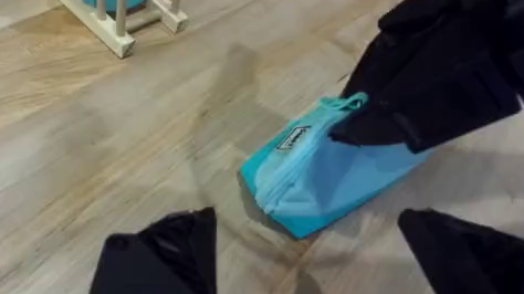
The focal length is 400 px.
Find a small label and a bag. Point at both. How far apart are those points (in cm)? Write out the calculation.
Small label: pixel (285, 145), depth ≈ 30.8 cm
Bag: pixel (313, 177), depth ≈ 27.7 cm
Offset in the image plane ≈ 2.9 cm
Depth offset = 30.8 - 27.7 = 3.1 cm
Total distance = sqrt(offset in the image plane^2 + depth offset^2) = sqrt(2.9^2 + 3.1^2) = 4.2 cm
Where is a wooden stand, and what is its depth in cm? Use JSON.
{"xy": [112, 29], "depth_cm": 35.8}
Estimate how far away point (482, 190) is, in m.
0.40
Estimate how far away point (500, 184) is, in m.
0.41
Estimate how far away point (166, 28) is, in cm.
40.1
